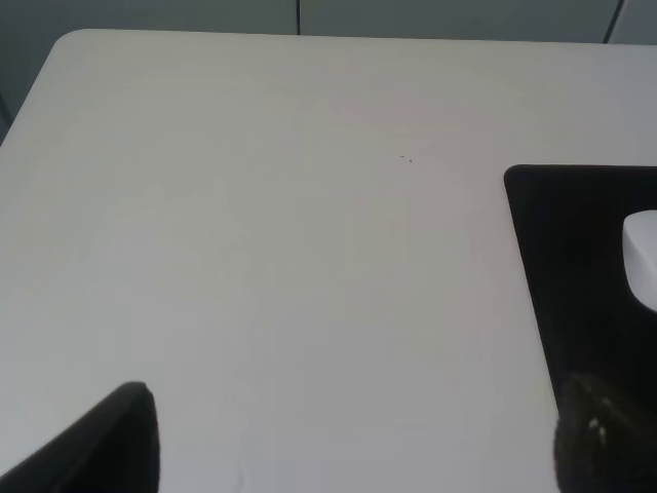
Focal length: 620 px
> In the actual world, the white mouse at 642,257 is how far from point 298,314 (mm)?
254 mm
